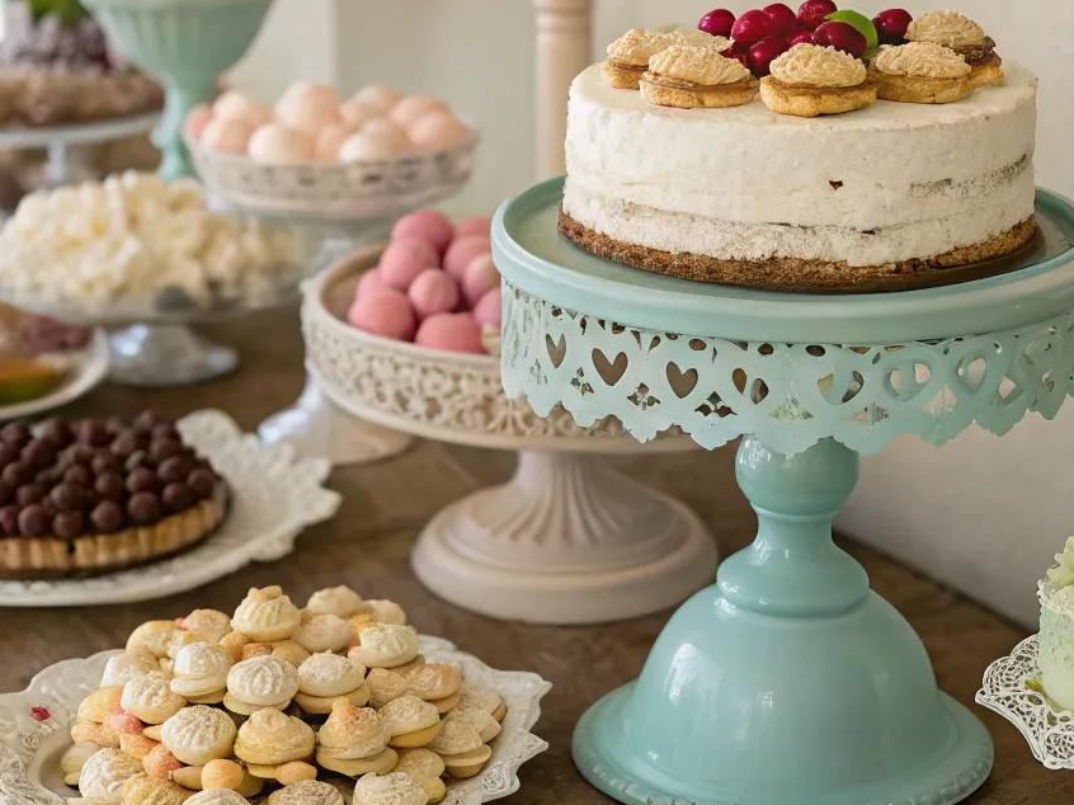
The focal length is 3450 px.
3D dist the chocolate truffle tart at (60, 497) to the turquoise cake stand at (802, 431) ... 0.58 m
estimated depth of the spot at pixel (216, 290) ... 2.36 m
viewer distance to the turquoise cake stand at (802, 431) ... 1.63 m
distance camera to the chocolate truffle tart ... 2.04 m
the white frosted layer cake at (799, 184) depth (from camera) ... 1.62 m
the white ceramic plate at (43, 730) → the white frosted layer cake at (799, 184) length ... 0.51 m
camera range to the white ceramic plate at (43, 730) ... 1.81 m
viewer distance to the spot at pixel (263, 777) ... 1.73 m
